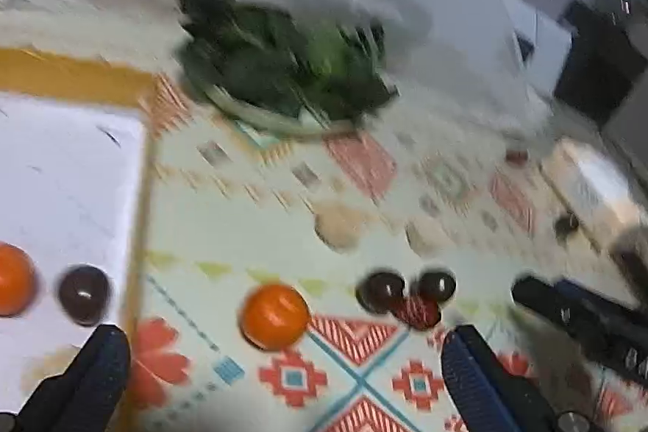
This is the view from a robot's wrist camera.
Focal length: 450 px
### Determine whether the orange at (273,317) is narrower than 5.9 cm. Answer in JSON.
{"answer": true}

### What distance is the orange at (273,317) from the camera at (cm)? Round it. Answer in JSON.
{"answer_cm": 22}

